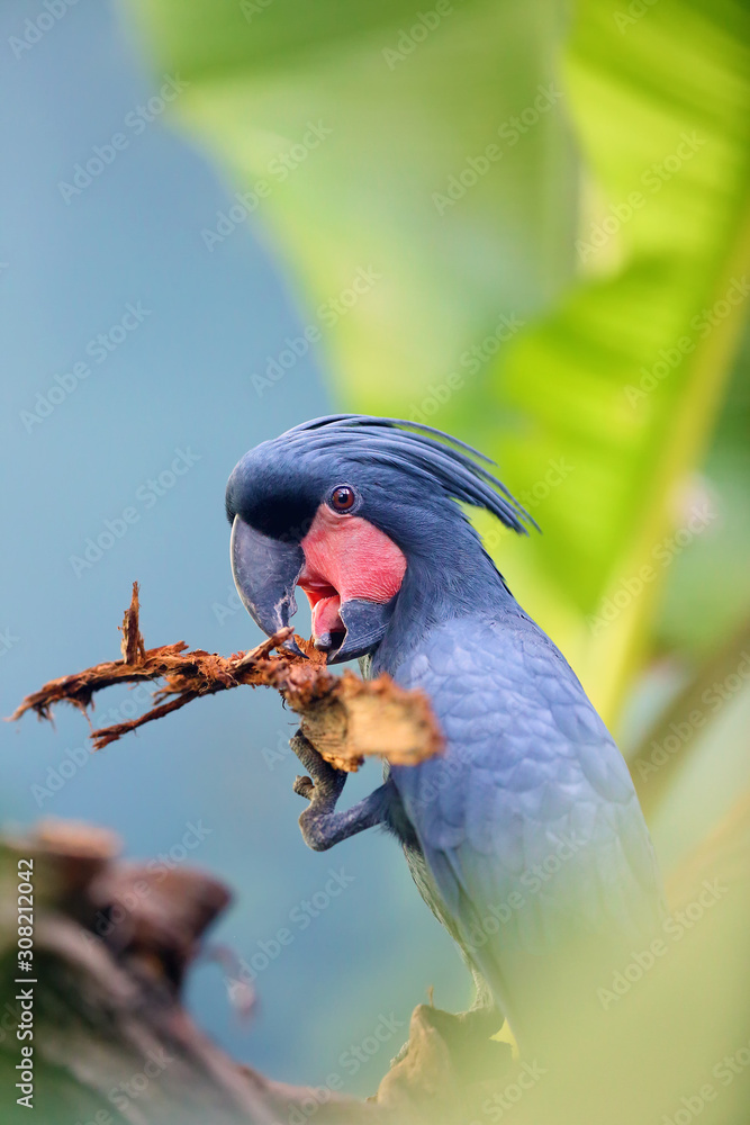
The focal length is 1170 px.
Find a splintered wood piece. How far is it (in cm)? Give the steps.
Position in the image: (270, 664)
Opposite edges: (30, 694), (435, 721)
Apparent span = sqrt((435 - 30)^2 + (721 - 694)^2) = 406 px
Actual span: about 23.0 cm
Distance = focal length * actual span / apparent span = 1170 * 23.0 / 406 = 66.3 cm
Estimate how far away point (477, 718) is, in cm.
73.0
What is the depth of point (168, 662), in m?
0.683
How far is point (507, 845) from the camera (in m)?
0.725
